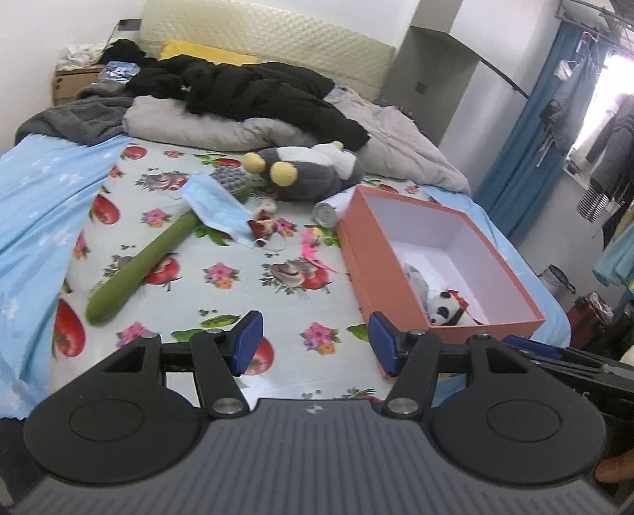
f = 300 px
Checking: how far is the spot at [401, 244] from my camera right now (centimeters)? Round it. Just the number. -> 68
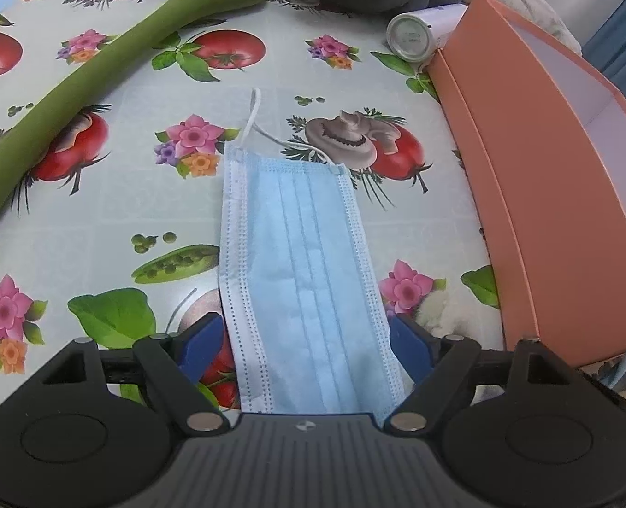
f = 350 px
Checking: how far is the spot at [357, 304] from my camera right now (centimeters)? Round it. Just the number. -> 21
